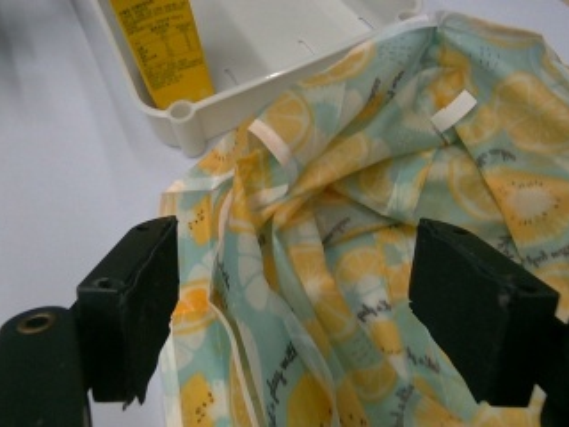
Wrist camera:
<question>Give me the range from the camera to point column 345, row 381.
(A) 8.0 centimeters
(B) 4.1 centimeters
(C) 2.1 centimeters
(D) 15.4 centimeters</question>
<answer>D</answer>
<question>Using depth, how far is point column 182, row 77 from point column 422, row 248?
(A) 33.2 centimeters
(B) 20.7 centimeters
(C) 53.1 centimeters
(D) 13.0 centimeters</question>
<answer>B</answer>
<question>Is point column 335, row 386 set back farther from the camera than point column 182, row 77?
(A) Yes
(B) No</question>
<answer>B</answer>
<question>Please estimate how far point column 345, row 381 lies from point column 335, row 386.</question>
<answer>0.7 centimeters</answer>
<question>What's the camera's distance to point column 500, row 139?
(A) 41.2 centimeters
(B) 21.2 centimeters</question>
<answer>B</answer>
